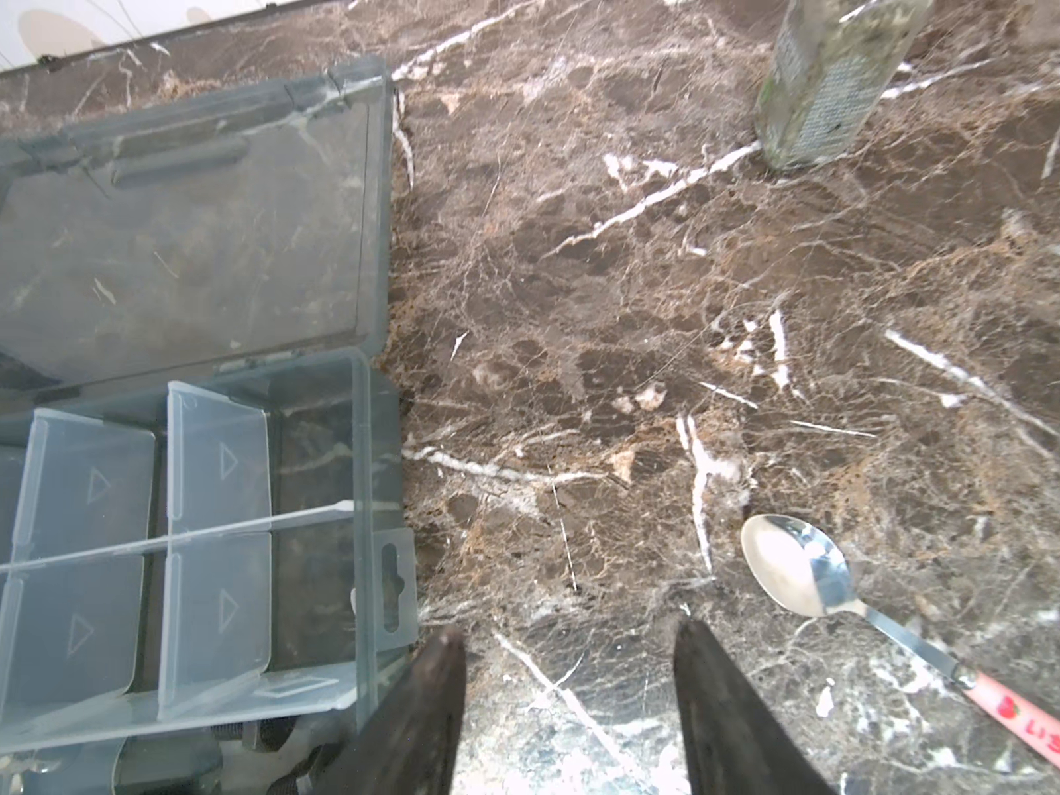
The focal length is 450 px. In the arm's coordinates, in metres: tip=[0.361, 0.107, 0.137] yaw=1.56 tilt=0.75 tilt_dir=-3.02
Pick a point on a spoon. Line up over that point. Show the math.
Spoon: at (799, 567)
Going straight down, the gripper lands at: (600, 580)
Gap right in the picture ≈ 0.086 m
Gap up in the picture ≈ 0.007 m
Picture right, in the arm's axes = (cos(yaw), sin(yaw)) = (cos(1.56), sin(1.56)) = (0.011, 1.000)
Picture up, in the arm's axes = (-sin(yaw), cos(yaw)) = (-1.000, 0.011)
Move = gap right × picture right + gap up × picture up = 0.086 × (0.011, 1.000) + 0.007 × (-1.000, 0.011) = (-0.006, 0.086) m
Goal = tip + move = (0.361, 0.107) + (-0.006, 0.086) = (0.355, 0.193) m
Distance to move = √((-0.006)² + 0.086²) = 0.086 m
Lined up before the move (within 0.02 m)? 0.086 ≥ 0.02, so no
